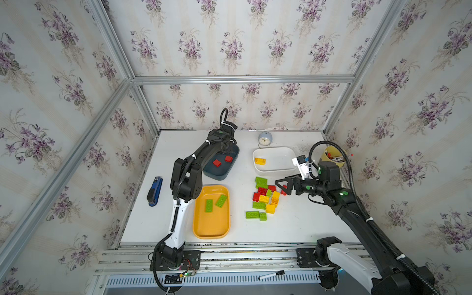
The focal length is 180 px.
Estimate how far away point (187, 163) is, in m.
0.61
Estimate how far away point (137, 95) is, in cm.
100.0
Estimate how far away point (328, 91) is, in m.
1.08
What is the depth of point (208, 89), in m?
1.09
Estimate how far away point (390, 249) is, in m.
0.43
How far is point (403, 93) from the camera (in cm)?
74.2
